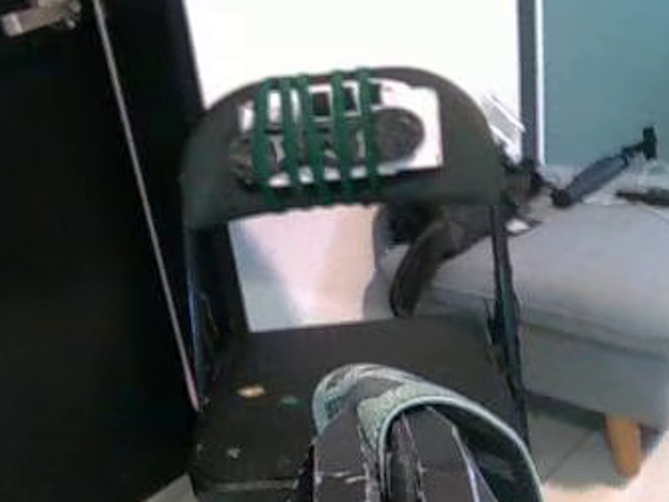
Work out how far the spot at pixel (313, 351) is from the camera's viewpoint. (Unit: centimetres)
Somewhere near 105.3cm.
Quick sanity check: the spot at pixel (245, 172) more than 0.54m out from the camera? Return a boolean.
true
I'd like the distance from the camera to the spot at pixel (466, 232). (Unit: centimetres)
Approximately 131.1cm.
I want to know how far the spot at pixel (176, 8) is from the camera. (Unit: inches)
About 41.1in from the camera.
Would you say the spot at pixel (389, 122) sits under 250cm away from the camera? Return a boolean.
true
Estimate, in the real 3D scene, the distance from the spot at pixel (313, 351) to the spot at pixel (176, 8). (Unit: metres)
About 0.467m apart.
